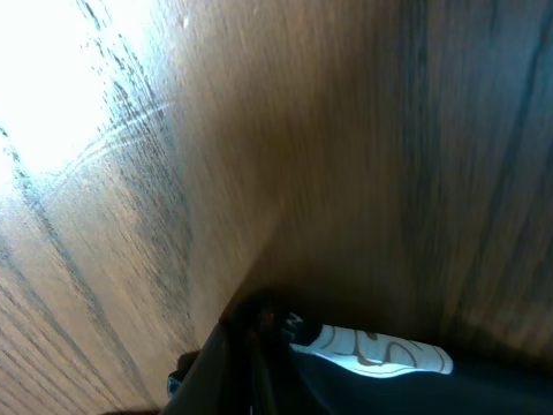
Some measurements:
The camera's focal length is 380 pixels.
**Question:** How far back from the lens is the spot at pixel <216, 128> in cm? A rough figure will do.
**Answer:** 6

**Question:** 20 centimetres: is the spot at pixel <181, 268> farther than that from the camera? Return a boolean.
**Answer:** False

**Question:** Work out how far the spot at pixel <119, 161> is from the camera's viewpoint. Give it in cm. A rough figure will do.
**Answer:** 7

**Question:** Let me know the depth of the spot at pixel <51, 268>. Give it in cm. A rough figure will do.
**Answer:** 8

